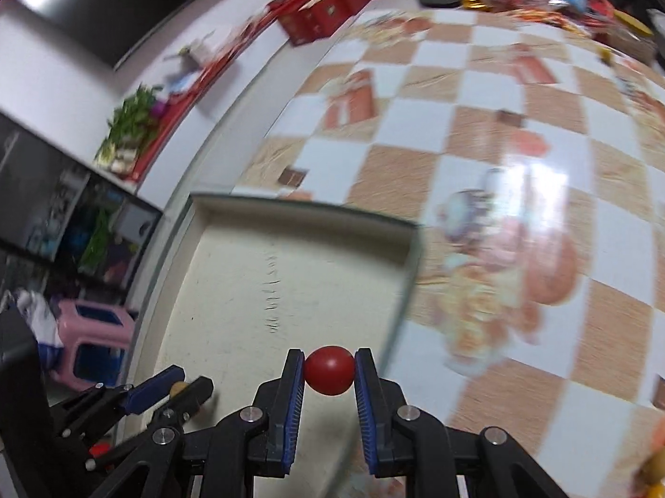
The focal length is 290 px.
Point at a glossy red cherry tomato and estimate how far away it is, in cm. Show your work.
Location: (330, 371)
Edge pixels: (329, 345), (329, 396)
Size in pixels = 396 - 345 = 51 px
Actual size ≈ 2.0 cm
Distance from the camera = focal length × actual size / size in pixels = 290 × 2.0 / 51 = 11.4 cm
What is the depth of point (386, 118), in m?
0.232
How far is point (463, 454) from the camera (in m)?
0.063
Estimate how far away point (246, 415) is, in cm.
7.4
